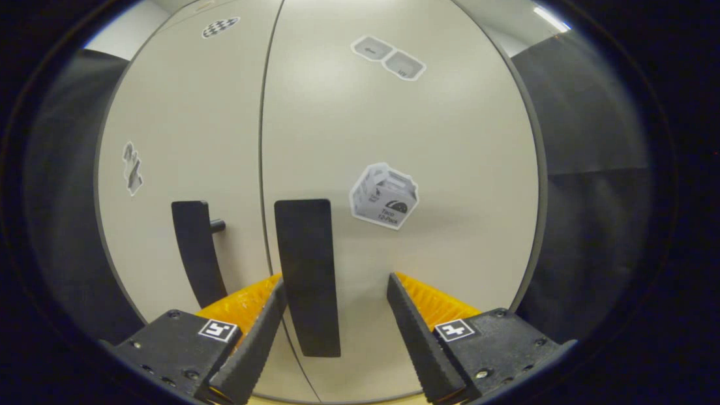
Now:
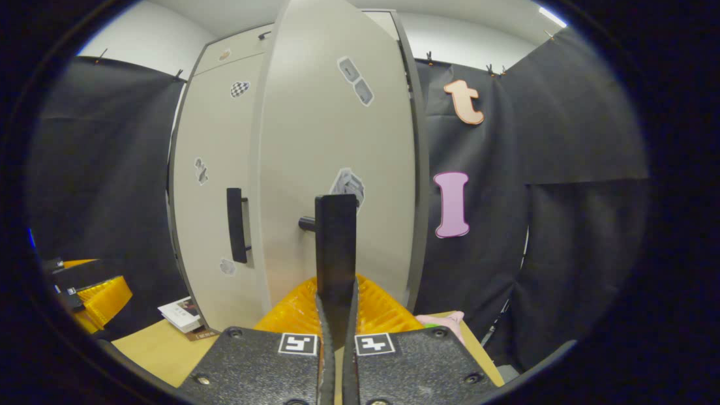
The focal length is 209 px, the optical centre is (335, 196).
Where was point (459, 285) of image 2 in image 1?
hidden
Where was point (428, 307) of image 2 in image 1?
hidden
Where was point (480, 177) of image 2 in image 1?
hidden
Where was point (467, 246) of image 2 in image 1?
hidden
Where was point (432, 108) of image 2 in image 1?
hidden
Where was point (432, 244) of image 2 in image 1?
hidden
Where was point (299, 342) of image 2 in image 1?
on the gripper
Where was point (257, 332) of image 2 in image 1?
on the gripper
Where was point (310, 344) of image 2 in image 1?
on the gripper
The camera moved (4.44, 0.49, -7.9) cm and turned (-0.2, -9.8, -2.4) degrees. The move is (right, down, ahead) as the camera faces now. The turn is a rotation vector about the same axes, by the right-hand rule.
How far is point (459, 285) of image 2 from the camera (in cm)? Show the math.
In image 1: hidden, so can't triangulate
Depth by eye ≈ 39.2 cm
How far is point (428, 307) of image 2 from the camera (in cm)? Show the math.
In image 1: hidden, so can't triangulate
Depth by eye ≈ 41.3 cm
